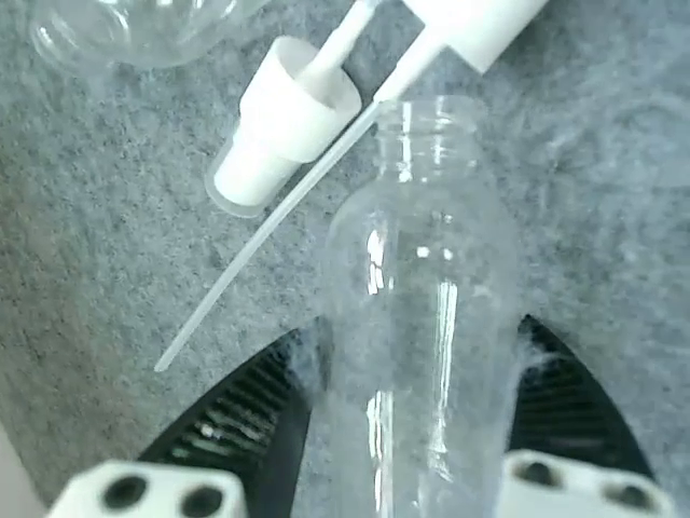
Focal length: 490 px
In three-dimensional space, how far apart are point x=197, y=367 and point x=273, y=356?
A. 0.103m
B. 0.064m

B

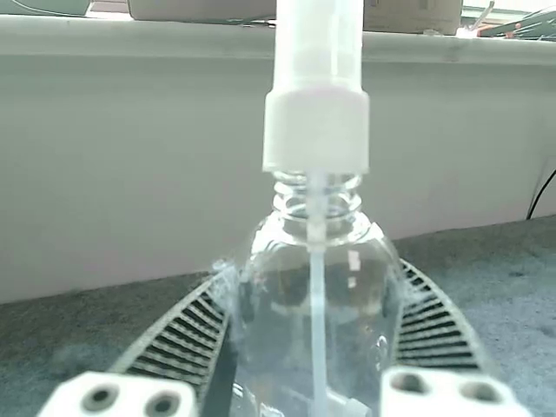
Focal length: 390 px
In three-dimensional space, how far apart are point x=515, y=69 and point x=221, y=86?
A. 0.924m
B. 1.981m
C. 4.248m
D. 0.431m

D

